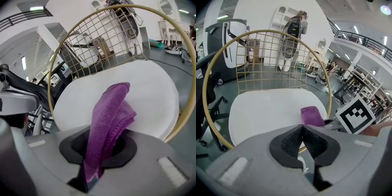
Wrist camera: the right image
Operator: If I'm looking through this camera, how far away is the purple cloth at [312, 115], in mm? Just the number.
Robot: 194
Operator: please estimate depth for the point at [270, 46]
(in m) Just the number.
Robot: 1.128
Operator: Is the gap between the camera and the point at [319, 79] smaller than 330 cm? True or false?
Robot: True.
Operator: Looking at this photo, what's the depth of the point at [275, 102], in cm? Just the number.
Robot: 25.7
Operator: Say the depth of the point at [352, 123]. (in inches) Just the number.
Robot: 3.1
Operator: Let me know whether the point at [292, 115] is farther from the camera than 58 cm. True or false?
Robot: False.
